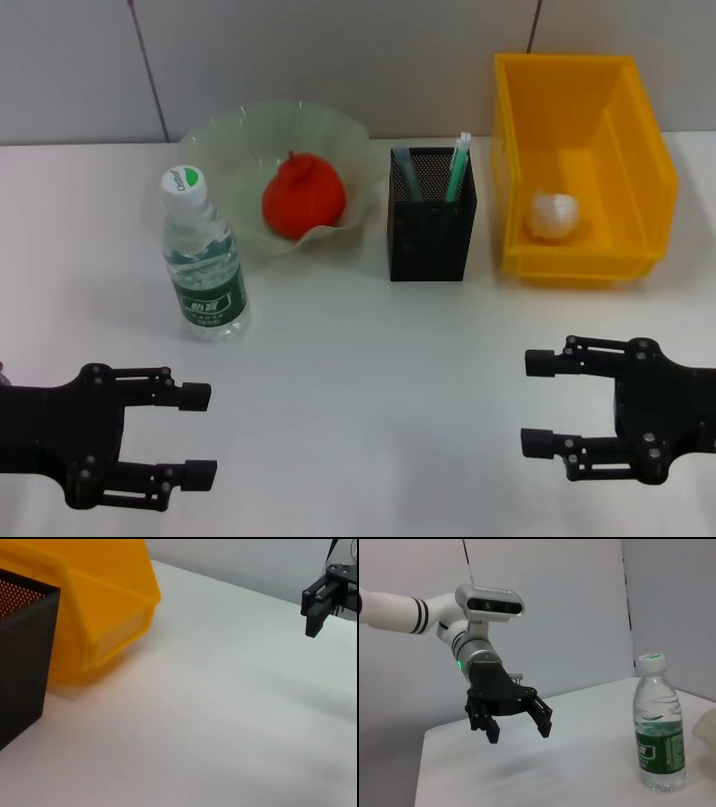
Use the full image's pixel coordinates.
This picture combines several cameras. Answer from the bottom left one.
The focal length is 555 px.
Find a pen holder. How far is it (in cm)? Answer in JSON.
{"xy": [0, 662], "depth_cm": 35.5}
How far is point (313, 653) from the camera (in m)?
0.700
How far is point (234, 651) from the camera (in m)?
0.646
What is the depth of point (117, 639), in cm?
50.9
